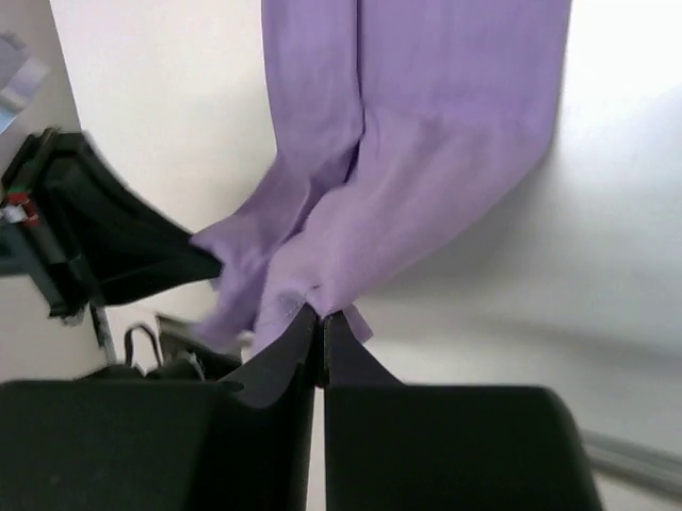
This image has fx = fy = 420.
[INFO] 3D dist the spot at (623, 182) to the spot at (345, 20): 0.201 meters
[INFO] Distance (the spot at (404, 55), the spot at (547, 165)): 0.114 meters
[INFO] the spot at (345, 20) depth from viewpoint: 0.282 meters
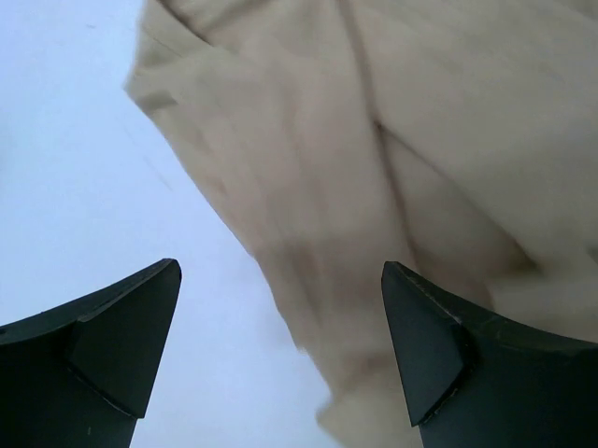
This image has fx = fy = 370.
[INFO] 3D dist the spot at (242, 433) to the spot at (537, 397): 0.303 meters
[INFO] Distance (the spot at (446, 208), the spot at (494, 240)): 0.028 meters
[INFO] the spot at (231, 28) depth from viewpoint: 0.200 meters
